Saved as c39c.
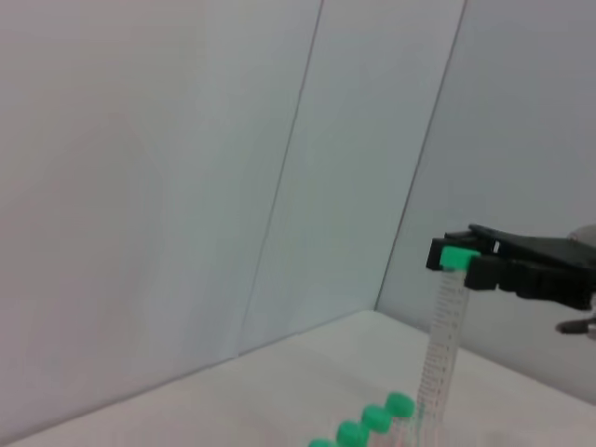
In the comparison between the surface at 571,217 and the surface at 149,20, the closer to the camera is the surface at 149,20.
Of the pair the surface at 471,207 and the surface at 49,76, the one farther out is the surface at 471,207.
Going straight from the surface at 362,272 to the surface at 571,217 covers 31.7 centimetres.
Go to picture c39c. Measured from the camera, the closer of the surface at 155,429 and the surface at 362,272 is the surface at 155,429.
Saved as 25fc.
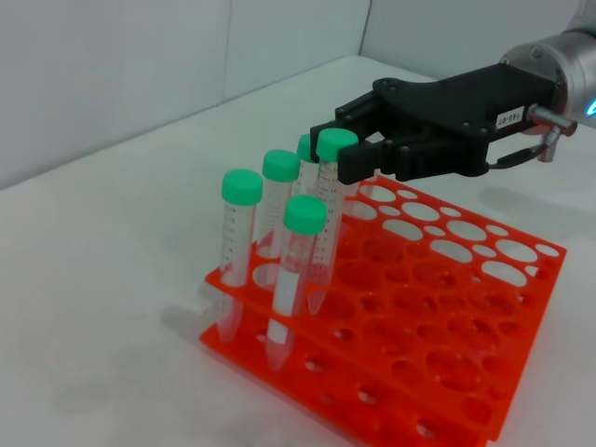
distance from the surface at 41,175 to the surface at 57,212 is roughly 6.1 centimetres
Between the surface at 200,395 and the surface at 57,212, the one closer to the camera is the surface at 200,395.
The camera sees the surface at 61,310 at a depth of 34.3 centimetres.
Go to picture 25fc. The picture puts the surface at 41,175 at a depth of 47.1 centimetres.
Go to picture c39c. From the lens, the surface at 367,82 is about 72.2 centimetres away.
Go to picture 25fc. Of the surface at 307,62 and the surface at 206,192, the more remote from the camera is the surface at 307,62.
